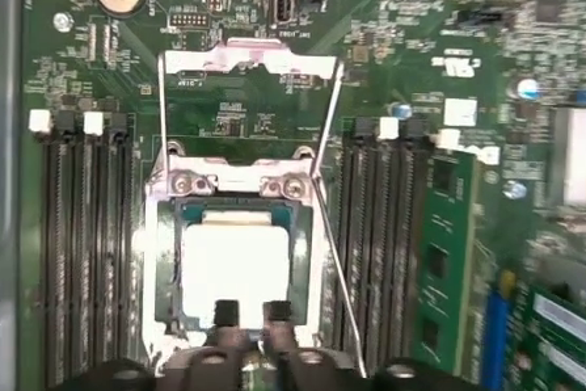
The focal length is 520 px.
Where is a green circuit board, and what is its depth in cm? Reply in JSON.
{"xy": [435, 36], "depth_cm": 22.0}
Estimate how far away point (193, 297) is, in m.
0.214
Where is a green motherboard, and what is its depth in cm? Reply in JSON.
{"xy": [211, 40], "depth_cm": 21.7}
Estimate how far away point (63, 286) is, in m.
0.218
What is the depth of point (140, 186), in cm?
21.8
